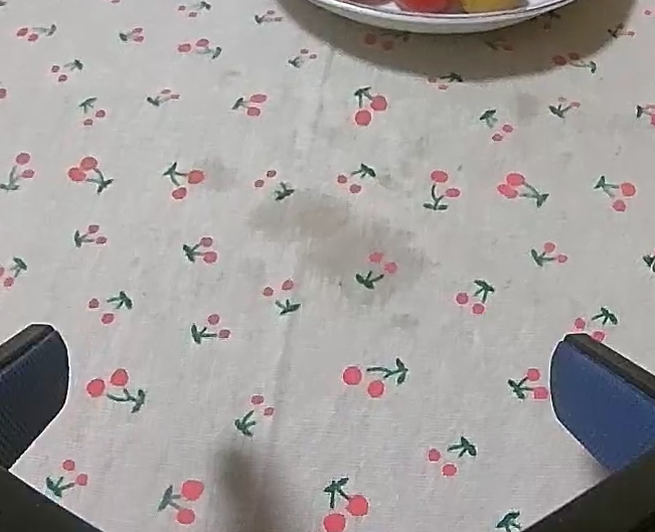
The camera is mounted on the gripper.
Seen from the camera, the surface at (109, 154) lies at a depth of 284 millimeters.
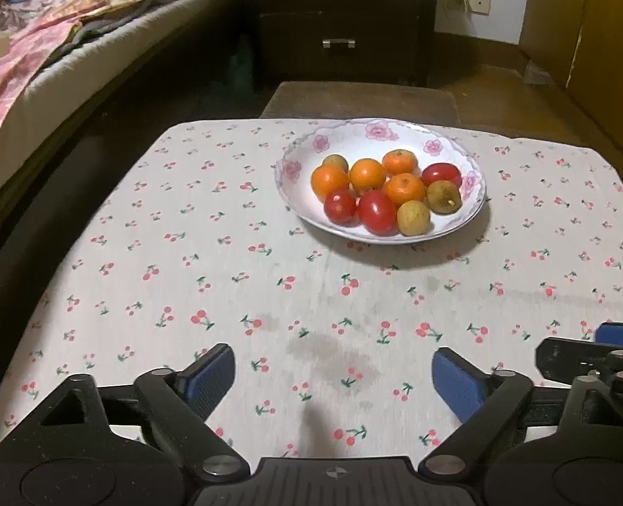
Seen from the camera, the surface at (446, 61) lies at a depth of 1318 millimeters.
